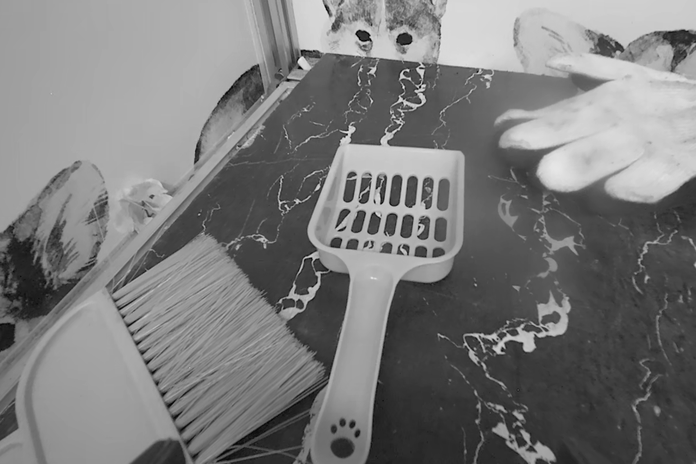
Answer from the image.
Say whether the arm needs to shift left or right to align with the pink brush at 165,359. left
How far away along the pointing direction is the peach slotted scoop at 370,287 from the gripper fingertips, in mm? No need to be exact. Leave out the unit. 101
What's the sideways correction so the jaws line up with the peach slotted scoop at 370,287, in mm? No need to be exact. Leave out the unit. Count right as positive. -3
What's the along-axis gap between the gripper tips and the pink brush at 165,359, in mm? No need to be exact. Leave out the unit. 82
